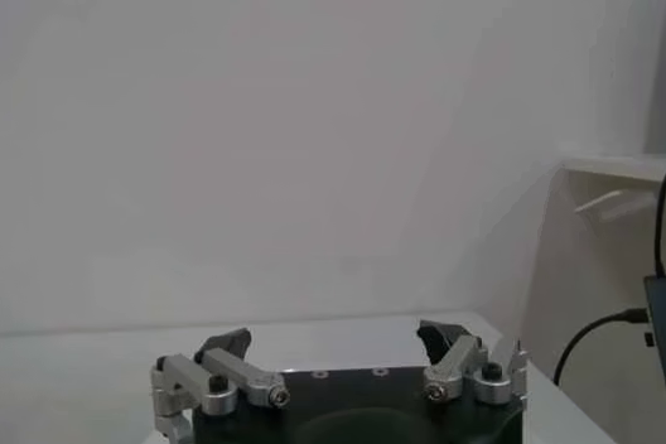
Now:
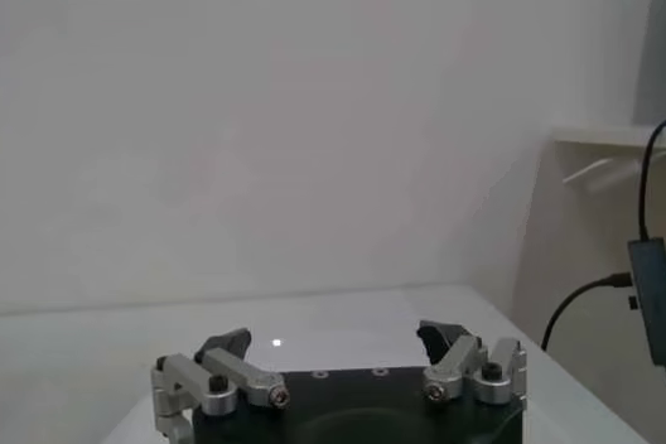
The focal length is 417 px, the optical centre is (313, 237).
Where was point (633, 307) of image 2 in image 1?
[649, 344]
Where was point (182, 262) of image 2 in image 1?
[190, 287]
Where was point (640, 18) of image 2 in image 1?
[650, 52]
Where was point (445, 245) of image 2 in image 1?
[455, 274]
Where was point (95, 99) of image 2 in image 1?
[110, 124]
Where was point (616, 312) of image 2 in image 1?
[630, 345]
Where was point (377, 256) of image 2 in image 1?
[386, 284]
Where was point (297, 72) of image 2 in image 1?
[309, 101]
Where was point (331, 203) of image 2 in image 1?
[340, 230]
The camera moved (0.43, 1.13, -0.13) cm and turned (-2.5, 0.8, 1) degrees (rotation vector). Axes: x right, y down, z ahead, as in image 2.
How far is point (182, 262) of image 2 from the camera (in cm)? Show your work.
Same point in image 1: (190, 287)
Lens distortion: small
Corrected for the turn = (190, 287) rotated by (2.5, -0.8, -1) degrees = (185, 271)
Disparity in y = 271 - 262 = 9 px, too small to triangulate
Depth by eye: about 57.6 cm
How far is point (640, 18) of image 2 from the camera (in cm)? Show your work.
Same point in image 1: (650, 52)
Lens distortion: small
Corrected for the turn = (650, 52) rotated by (2.5, -0.8, -1) degrees = (644, 26)
Disparity in y = 26 - 18 = 8 px, too small to triangulate
Depth by eye: about 50.8 cm
